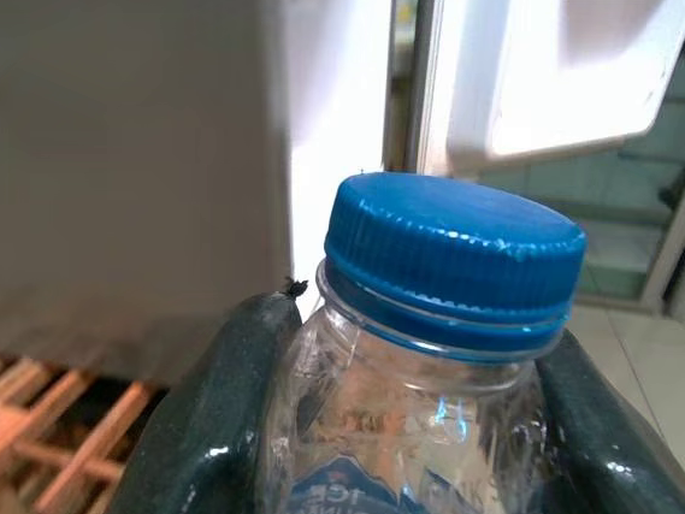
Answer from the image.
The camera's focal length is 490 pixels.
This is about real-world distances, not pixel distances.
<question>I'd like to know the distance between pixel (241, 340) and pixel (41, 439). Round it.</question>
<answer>Roughly 28 cm.</answer>
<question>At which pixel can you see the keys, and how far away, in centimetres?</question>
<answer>Not found.</answer>
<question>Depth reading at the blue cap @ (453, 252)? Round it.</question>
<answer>Roughly 6 cm.</answer>
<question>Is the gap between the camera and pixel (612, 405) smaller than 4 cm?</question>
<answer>No.</answer>
